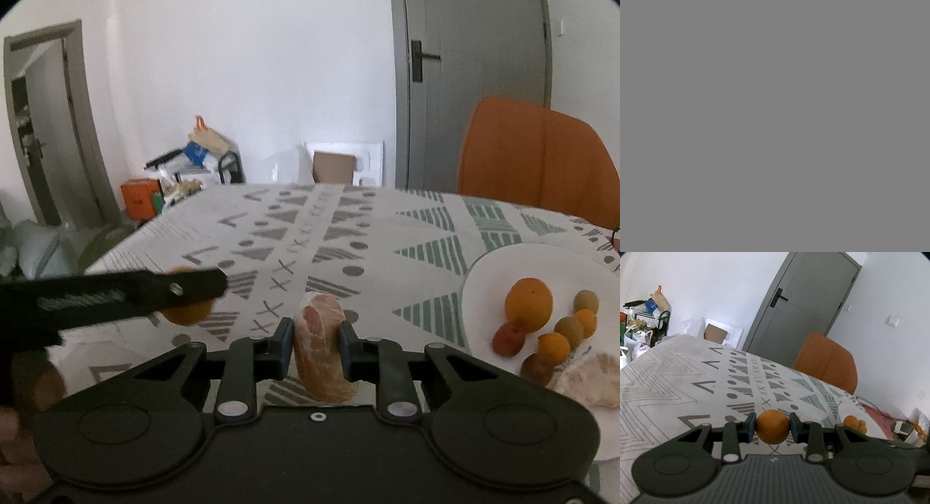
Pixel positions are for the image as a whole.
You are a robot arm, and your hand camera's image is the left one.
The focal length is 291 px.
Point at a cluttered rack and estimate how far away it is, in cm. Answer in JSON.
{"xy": [194, 161], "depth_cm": 163.3}
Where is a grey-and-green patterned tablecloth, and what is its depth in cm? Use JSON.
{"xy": [349, 233], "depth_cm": 31.8}
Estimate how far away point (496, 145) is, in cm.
50.4
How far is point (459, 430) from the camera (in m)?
0.046
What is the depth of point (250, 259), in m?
0.287
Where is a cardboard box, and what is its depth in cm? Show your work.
Pixel: (334, 166)
Opposite edges: (312, 166), (354, 170)
Span in the image = √((354 − 312)² + (170 − 166)²) = 42 px
Real span ≈ 24.0 cm
Distance from the camera = focal length × real span ÷ span in the image = 291 × 24.0 ÷ 42 = 166.3 cm
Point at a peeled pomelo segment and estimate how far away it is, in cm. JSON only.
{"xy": [321, 345], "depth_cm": 11.7}
